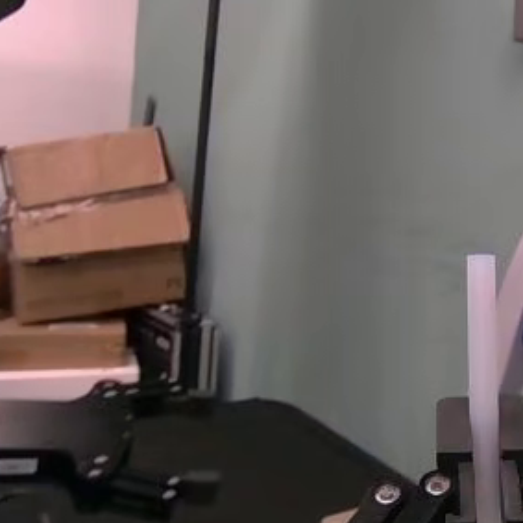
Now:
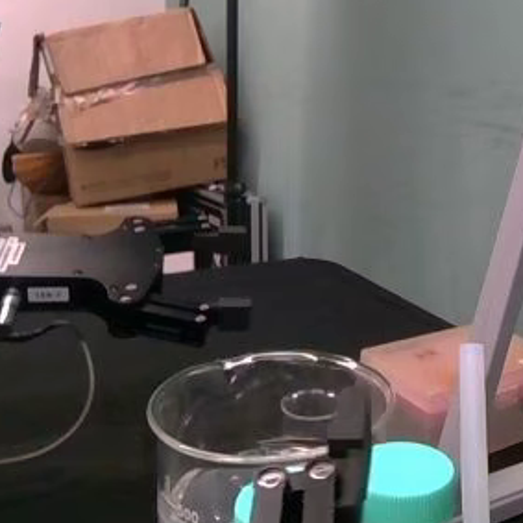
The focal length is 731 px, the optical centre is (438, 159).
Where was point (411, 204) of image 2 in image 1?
[368, 338]
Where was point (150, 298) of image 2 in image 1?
[119, 472]
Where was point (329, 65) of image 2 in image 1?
[293, 193]
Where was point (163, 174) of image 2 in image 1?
[113, 293]
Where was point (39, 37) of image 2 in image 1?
[1, 150]
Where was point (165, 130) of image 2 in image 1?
[120, 248]
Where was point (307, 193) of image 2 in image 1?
[262, 319]
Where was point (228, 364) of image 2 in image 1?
out of view
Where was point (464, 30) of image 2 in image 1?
[428, 172]
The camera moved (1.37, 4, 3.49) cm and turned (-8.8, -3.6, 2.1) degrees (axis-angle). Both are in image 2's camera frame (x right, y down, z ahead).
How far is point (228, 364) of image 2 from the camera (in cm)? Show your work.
Match in image 1: out of view, so can't triangulate
Estimated depth ≈ 32.0 cm
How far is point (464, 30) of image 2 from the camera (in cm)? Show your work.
Match in image 1: (428, 172)
Lens distortion: small
Corrected for the turn = (428, 172) rotated by (8.8, 3.6, -2.1) degrees = (473, 59)
Disparity in y = 59 − 30 = 29 px
Pixels from centre = 59 − 159 = -100 px
Depth = (focal length × move down − pixels from centre × move ahead) / disparity = (731 × 4 − (-100) × 3.49) / 29 = (2924 − (-349)) / 29 = 3273 / 29 = 112.9 cm
